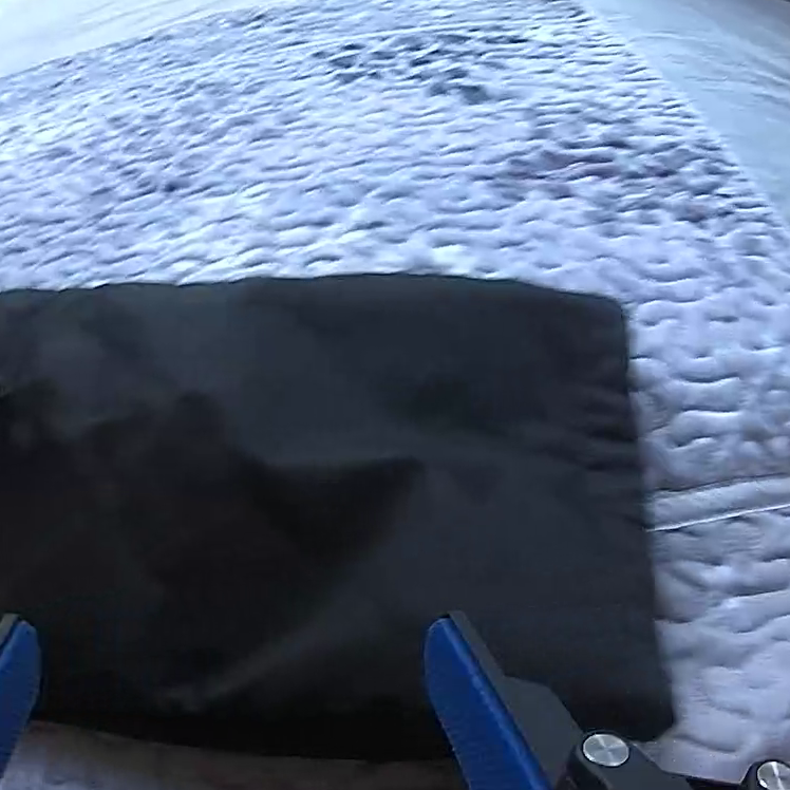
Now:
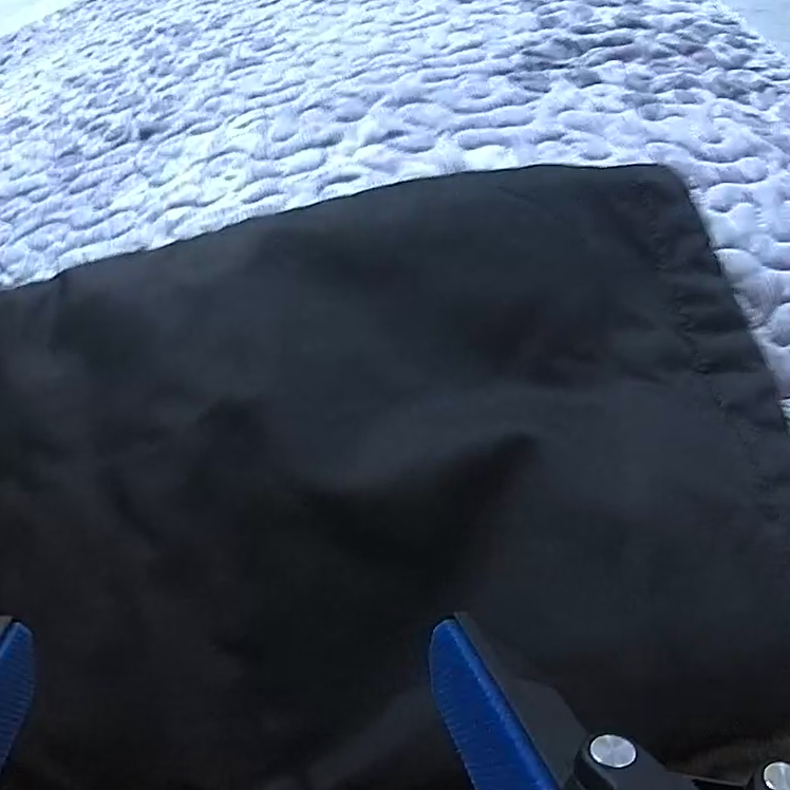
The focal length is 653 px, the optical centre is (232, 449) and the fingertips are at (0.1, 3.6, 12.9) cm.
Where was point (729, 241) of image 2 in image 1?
[647, 351]
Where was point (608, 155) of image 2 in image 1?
[558, 265]
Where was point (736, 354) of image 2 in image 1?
[618, 460]
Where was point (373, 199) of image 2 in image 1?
[349, 282]
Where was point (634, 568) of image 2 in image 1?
[501, 602]
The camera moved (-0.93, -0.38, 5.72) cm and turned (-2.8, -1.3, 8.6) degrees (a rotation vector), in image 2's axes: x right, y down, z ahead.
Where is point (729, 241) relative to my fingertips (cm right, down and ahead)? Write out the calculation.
In image 1: (647, 351)
Lens distortion: too large to triangulate
Depth by eye ~ 19.5 cm
Right of the camera ~ 20.0 cm
Down from the camera ~ -8.4 cm
From the fingertips = (right, down, depth) - fingertips = (20.0, -8.4, 19.5) - (0.1, 3.6, 12.9) = (19.9, -12.0, 6.6) cm
Between the fingers? no
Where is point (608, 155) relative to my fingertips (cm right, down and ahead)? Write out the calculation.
In image 1: (558, 265)
Lens distortion: too large to triangulate
Depth by eye ~ 23.4 cm
Right of the camera ~ 16.8 cm
Down from the camera ~ -13.2 cm
From the fingertips = (right, down, depth) - fingertips = (16.8, -13.2, 23.4) - (0.1, 3.6, 12.9) = (16.7, -16.8, 10.5) cm
Between the fingers? no
